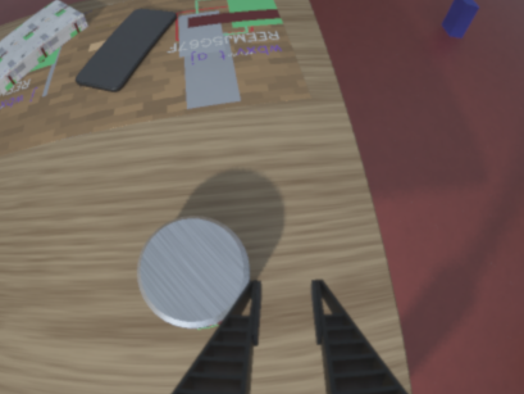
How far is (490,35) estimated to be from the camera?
167.3 cm

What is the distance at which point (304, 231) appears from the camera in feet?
0.91

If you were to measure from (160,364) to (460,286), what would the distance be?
111.4 cm

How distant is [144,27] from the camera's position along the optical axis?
0.38 meters

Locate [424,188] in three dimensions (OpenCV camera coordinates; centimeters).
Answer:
(62.8, -3.2, 114.9)

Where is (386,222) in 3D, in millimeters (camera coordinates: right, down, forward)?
(437, 93, 1087)

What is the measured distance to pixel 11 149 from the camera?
30.5 centimetres

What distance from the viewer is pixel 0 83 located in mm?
325

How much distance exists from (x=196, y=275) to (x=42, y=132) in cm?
26.0

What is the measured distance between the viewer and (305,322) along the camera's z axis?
0.25 meters

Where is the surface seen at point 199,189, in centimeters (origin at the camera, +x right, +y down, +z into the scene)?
(-5.7, -0.7, 29.2)

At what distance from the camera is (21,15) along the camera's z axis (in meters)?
1.63

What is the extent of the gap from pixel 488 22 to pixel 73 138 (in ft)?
8.77

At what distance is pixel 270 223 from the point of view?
0.28 metres

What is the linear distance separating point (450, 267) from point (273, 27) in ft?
3.39

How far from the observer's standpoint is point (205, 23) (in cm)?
39.3
